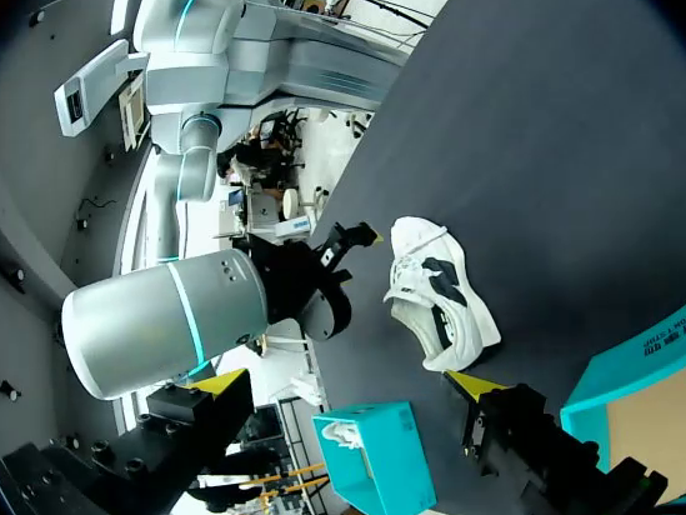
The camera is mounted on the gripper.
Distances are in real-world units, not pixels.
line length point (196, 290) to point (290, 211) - 102.3 in
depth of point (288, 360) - 124.3 in
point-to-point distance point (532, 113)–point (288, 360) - 134.6 in
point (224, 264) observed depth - 8.6 in
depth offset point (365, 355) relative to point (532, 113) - 17.4 in
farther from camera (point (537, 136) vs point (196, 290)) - point (537, 136)
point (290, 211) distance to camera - 106.2 in
